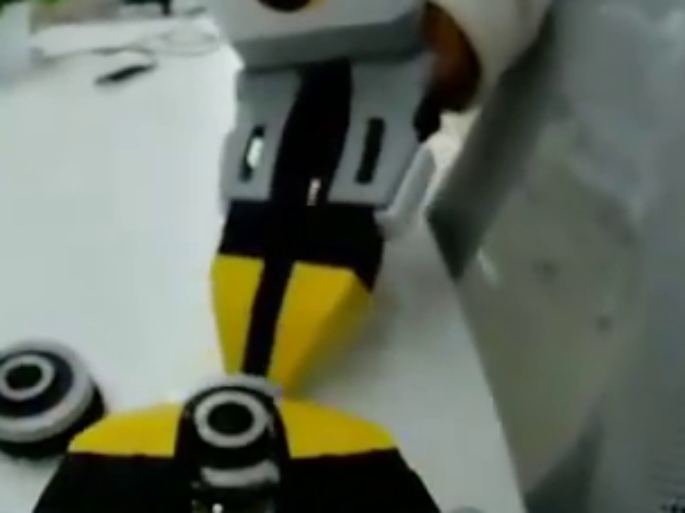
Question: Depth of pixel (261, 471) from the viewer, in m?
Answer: ~0.116 m

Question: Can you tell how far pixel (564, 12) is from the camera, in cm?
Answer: ~23.7 cm

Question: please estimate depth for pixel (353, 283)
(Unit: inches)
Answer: ~5.9 in

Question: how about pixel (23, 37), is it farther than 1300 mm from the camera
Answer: nope

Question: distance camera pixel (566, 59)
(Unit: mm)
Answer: ~238 mm

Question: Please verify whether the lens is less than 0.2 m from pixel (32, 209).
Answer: nope

